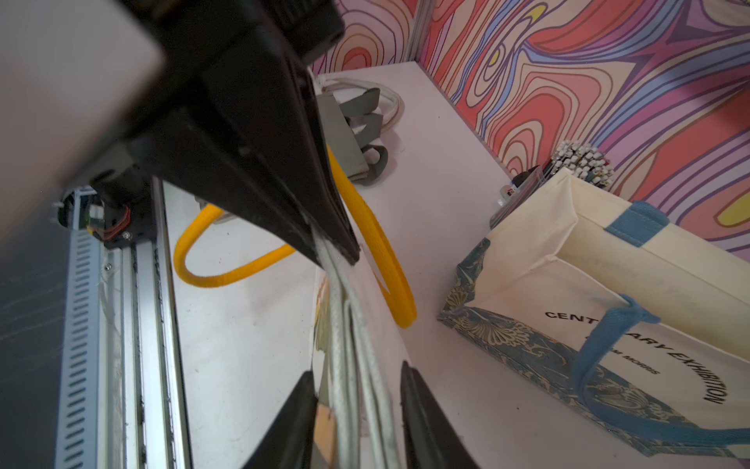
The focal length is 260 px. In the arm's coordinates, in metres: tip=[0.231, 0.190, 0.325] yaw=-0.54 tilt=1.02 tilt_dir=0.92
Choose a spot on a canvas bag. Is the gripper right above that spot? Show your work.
Canvas bag: at (543, 277)
Going straight down, the gripper lands at: (364, 384)
Error right in the picture ≈ 0.190 m
Error up in the picture ≈ 0.093 m
Picture right, in the arm's axes = (cos(yaw), sin(yaw)) = (cos(-0.54), sin(-0.54)) = (0.858, -0.514)
Picture up, in the arm's axes = (-sin(yaw), cos(yaw)) = (0.514, 0.858)
Move = error right × picture right + error up × picture up = 0.190 × (0.858, -0.514) + 0.093 × (0.514, 0.858) = (0.211, -0.018) m
New position = tip + move = (0.231, 0.190) + (0.211, -0.018) = (0.442, 0.172) m
Distance to move = √(0.211² + (-0.018)²) = 0.212 m
Lined up (within 0.02 m)? 0.212 ≥ 0.02, so no
